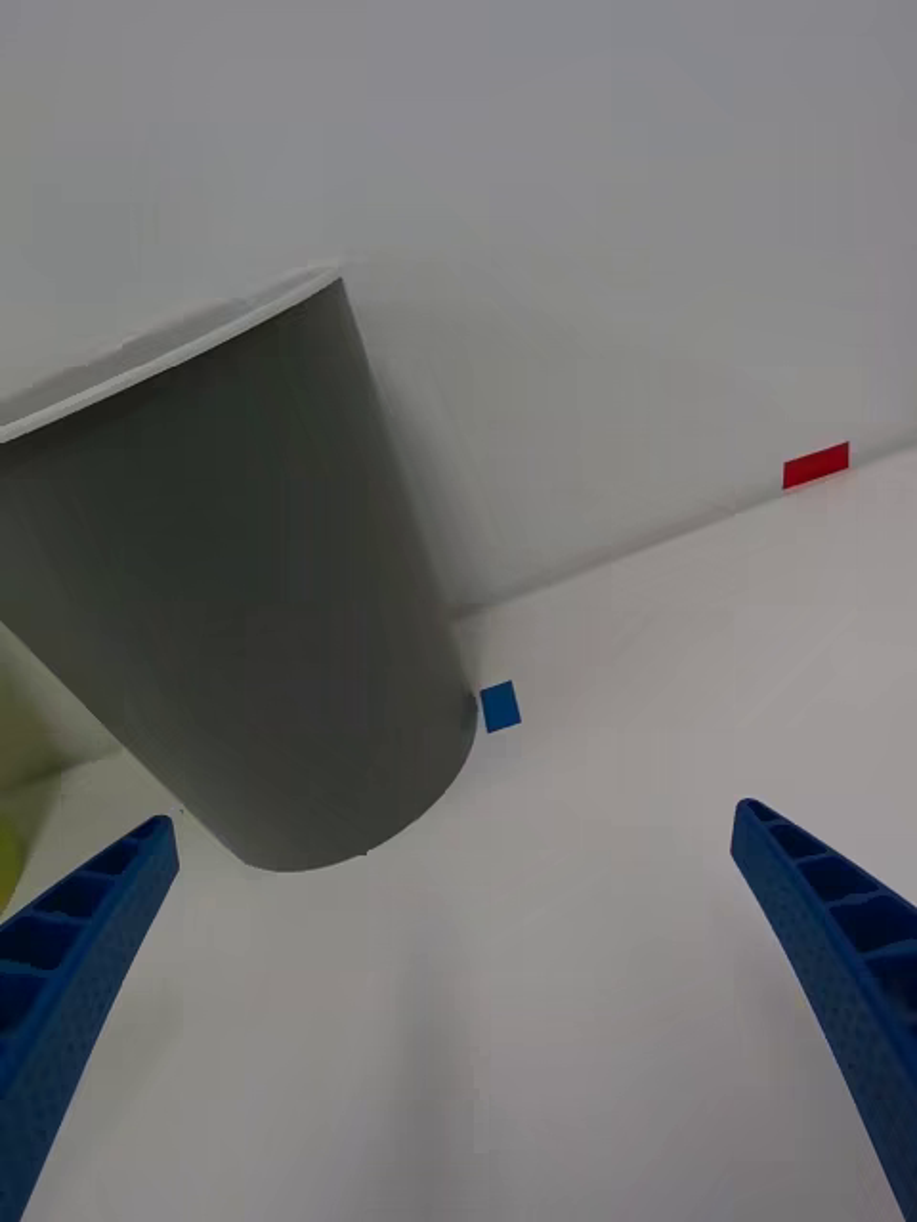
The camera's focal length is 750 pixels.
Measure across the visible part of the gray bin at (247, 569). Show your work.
True size ≈ 15.8 cm
Opposite edges: (45, 662), (420, 544)
Apparent size = √((420 - 45)² + (662 - 544)²) = 393 px
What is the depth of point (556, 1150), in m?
0.221
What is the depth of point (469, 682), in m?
0.402
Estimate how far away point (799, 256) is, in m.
0.417
